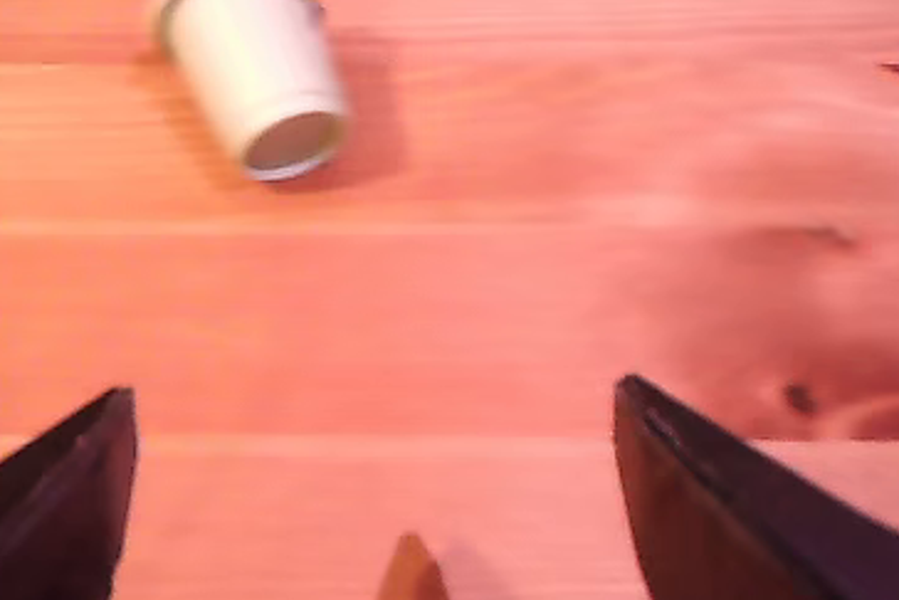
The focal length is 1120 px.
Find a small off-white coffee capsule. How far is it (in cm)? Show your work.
Location: (250, 55)
Opposite edges: (185, 78), (325, 36)
Size in the image = √((325 − 185)² + (78 − 36)²) = 146 px
True size ≈ 2.9 cm
Depth = focal length × true size / size in the image = 1120 × 2.9 / 146 = 22.2 cm
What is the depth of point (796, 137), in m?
0.233
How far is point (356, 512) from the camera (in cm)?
18.2
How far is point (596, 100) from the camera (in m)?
0.242
